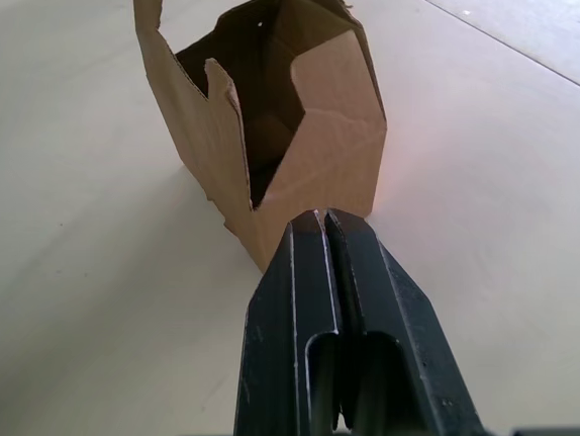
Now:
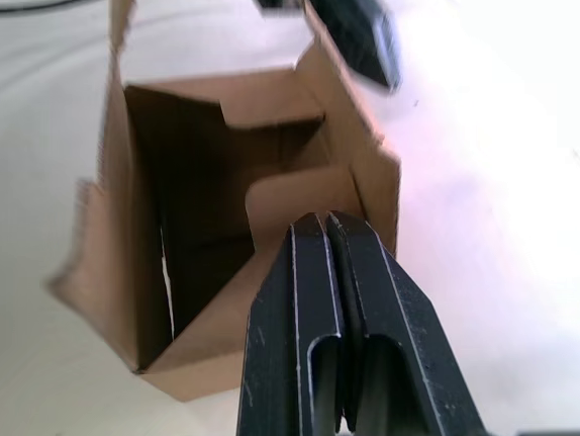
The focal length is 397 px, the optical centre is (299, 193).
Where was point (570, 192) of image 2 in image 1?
[485, 57]
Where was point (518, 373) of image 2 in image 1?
[494, 172]
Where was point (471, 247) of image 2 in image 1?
[433, 115]
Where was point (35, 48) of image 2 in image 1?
[49, 115]
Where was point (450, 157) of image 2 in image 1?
[394, 67]
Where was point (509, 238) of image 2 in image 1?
[456, 99]
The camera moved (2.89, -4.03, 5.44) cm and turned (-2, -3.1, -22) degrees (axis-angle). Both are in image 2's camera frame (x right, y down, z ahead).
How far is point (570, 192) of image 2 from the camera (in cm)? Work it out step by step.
In image 1: (485, 57)
Lens distortion: small
Without the rotation = (485, 57) rotated by (2, 3.1, 22) degrees = (556, 125)
Parallax in y = 125 - 192 = -67 px
Pixels from centre = 125 - 193 = -68 px
Depth = (focal length * move down - pixels from centre * move ahead) / parallax = (397 * (-4.03) - (-68) * 5.44) / (-67) = (-1599.91 - (-369.92)) / (-67) = -1229.99 / (-67) = 18.4 cm
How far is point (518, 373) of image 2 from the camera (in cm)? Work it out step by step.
In image 1: (494, 172)
Lens distortion: small
Without the rotation = (494, 172) rotated by (2, 3.1, 22) degrees = (517, 239)
Parallax in y = 239 - 373 = -134 px
Pixels from centre = 239 - 193 = 46 px
Depth = (focal length * move down - pixels from centre * move ahead) / parallax = (397 * (-4.03) - 46 * 5.44) / (-134) = (-1599.91 - 250.24) / (-134) = -1850.15 / (-134) = 13.8 cm
